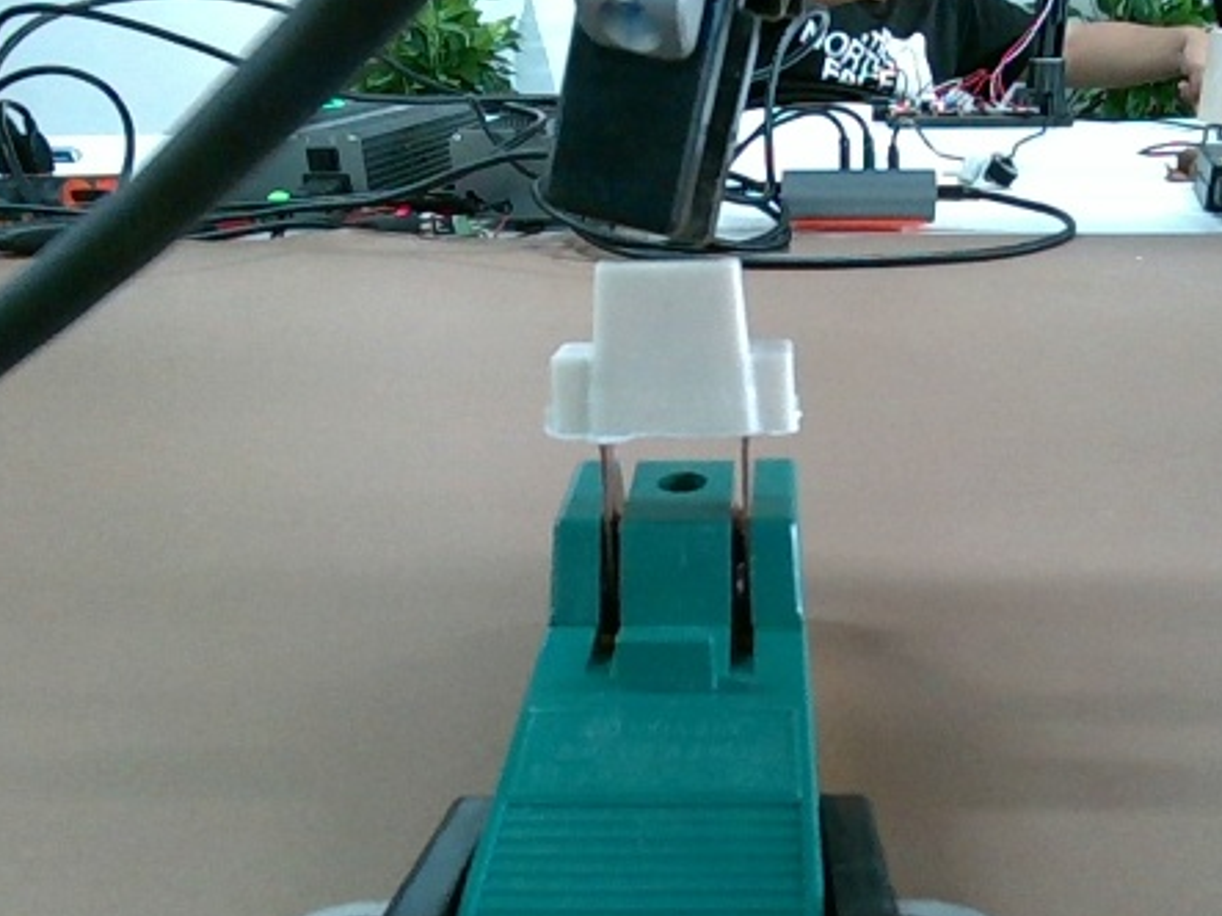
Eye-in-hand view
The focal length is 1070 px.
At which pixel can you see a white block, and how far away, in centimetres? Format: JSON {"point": [671, 354], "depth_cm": 16.3}
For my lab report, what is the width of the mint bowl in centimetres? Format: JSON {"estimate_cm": null}
